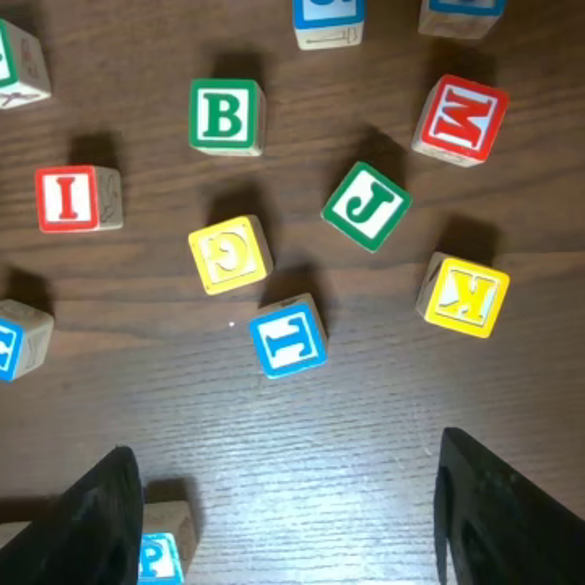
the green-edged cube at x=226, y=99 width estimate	33 mm
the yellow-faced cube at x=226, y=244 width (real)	33 mm
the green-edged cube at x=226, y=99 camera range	234 mm
